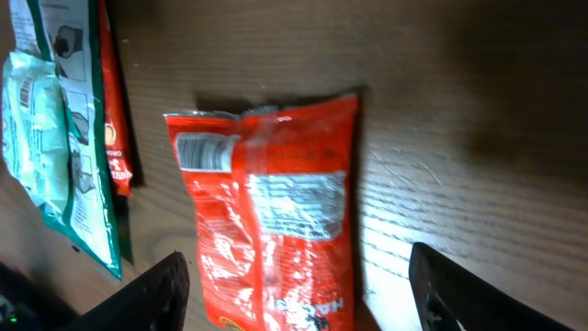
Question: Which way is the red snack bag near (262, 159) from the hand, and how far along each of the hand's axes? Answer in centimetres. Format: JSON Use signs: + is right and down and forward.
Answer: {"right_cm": -1.3, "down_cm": -1.7, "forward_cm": 5.1}

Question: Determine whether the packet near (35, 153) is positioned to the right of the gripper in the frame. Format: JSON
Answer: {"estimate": false}

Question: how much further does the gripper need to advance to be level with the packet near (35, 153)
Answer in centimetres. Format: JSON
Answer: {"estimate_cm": 15.2}

